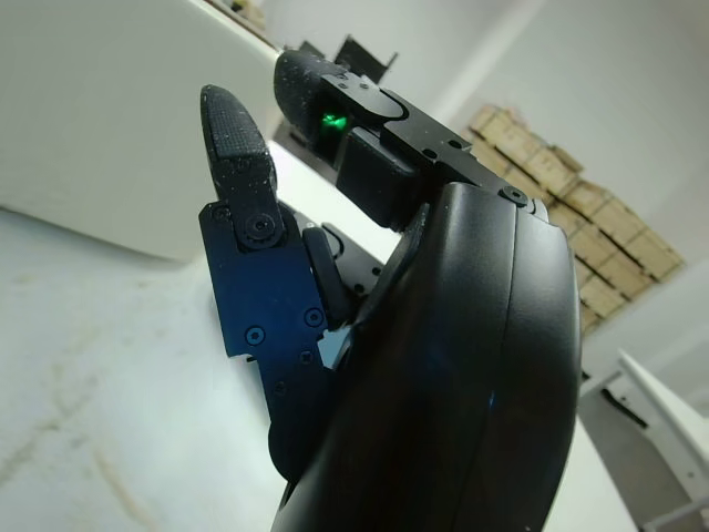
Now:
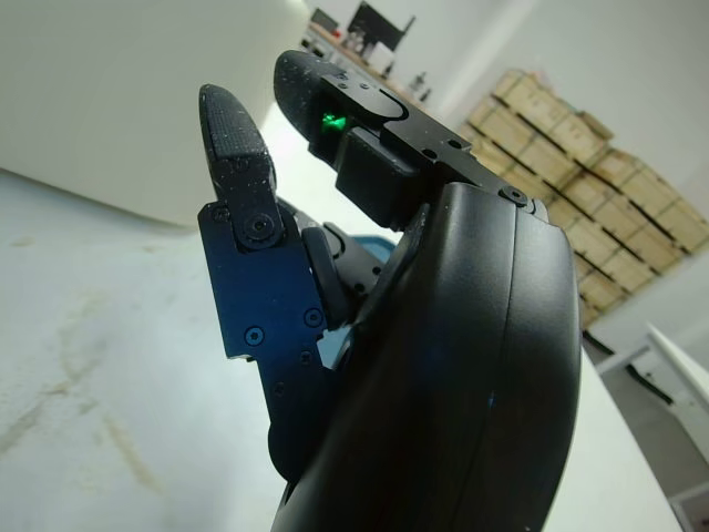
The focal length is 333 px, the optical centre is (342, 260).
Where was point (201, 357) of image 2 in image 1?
[188, 391]
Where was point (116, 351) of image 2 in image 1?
[107, 386]
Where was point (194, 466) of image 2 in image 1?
[180, 499]
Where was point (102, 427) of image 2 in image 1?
[93, 461]
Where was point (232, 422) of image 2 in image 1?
[217, 456]
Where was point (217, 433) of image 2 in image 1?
[203, 467]
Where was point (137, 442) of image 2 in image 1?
[126, 477]
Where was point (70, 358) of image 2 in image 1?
[63, 393]
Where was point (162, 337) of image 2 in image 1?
[151, 371]
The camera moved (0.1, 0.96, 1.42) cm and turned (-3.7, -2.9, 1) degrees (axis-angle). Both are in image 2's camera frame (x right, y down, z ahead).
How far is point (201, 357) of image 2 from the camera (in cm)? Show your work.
In image 1: (188, 391)
Lens distortion: small
With the camera's turn undone = (188, 391) rotated by (3.7, 2.9, -1) degrees = (213, 367)
Disparity in x = 213 - 201 = 12 px
Pixels from centre = 213 - 342 = -129 px
Depth = (focal length · move right - pixels from centre · move ahead) / disparity = (333 · 0.1 - (-129) · 1.42) / 12 = (33.3 - (-183.18)) / 12 = 216.48 / 12 = 18.0 cm
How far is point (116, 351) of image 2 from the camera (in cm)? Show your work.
In image 1: (107, 386)
Lens distortion: small
With the camera's turn undone = (107, 386) rotated by (3.7, 2.9, -1) degrees = (138, 362)
Disparity in x = 138 - 116 = 22 px
Pixels from centre = 138 - 342 = -204 px
Depth = (focal length · move right - pixels from centre · move ahead) / disparity = (333 · 0.1 - (-204) · 1.42) / 22 = (33.3 - (-289.68)) / 22 = 322.98 / 22 = 14.7 cm
